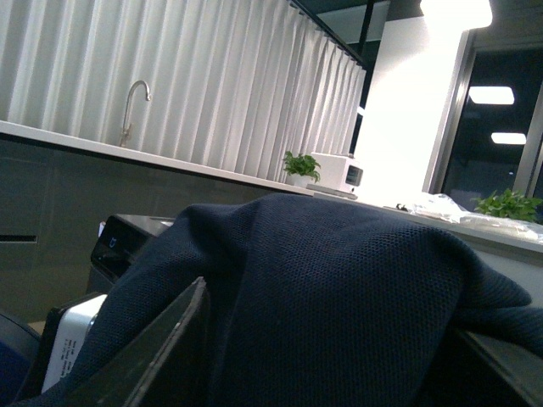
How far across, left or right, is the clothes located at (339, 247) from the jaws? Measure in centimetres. 0.8 to the right
